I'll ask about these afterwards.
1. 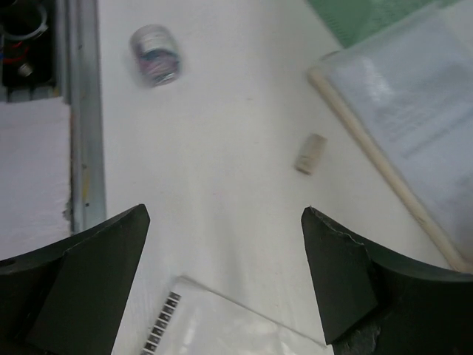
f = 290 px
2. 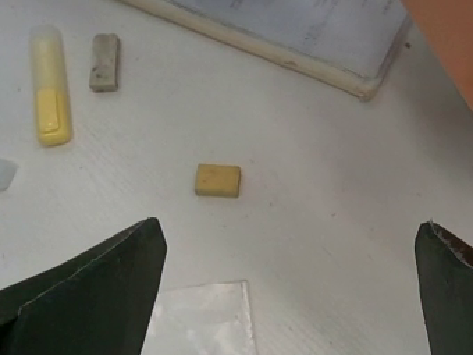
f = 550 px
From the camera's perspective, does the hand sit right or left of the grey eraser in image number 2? right
